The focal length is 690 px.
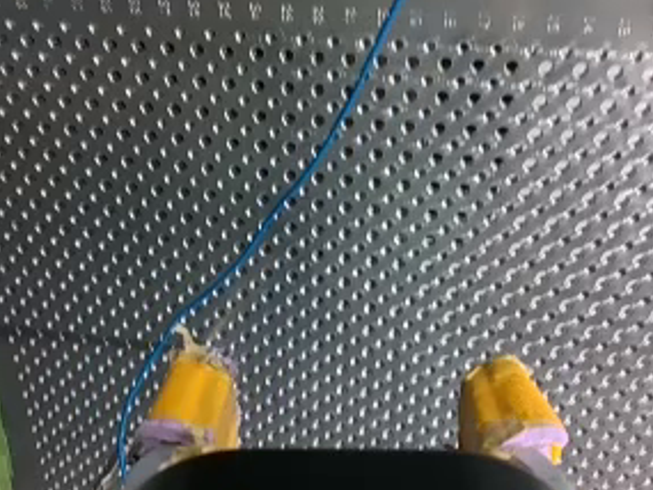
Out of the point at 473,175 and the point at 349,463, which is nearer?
the point at 349,463

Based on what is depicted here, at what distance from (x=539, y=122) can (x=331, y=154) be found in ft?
0.45

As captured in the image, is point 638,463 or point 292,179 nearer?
point 292,179

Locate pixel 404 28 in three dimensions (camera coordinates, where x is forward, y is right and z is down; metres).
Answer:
(0.424, 0.047, -0.131)

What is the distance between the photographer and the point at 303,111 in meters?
0.46

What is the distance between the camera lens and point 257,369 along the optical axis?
567 mm

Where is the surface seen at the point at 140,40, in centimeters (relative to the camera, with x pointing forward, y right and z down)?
(46.0, -12.1, -13.4)

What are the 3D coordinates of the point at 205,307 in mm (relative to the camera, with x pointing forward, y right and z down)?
(548, -96, 50)

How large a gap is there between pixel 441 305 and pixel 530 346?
0.07 meters

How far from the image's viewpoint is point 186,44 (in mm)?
455

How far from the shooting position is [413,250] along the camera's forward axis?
49.1 cm

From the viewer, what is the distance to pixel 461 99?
0.44 m

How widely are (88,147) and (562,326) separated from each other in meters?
0.37

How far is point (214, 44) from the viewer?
452mm

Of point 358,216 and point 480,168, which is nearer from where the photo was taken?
point 480,168

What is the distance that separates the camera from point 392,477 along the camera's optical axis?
0.271 feet

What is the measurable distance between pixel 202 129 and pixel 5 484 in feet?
1.48

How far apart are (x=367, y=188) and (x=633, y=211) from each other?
174mm

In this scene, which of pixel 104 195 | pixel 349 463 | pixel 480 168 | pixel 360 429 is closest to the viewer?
pixel 349 463

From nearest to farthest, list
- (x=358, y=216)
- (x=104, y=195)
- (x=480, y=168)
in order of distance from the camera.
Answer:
(x=480, y=168) → (x=358, y=216) → (x=104, y=195)

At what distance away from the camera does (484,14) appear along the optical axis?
412 millimetres

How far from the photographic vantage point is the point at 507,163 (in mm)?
448

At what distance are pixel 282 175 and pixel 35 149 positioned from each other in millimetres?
185
